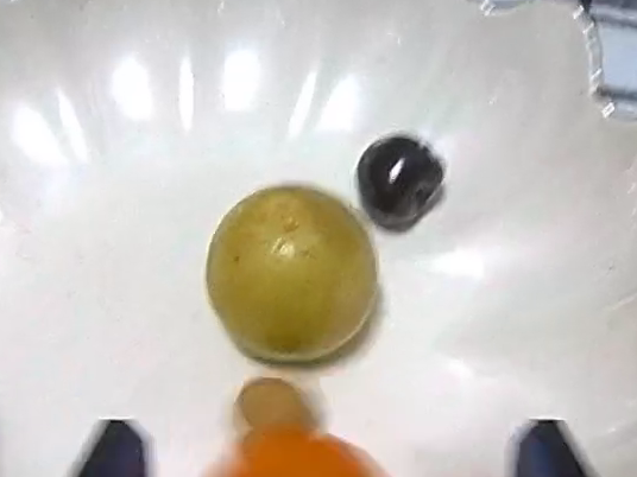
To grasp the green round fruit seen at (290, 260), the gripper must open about 45 mm.
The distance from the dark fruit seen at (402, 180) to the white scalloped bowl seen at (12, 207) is 138 mm.
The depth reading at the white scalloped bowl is 247 mm.
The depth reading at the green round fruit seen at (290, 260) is 186 mm.
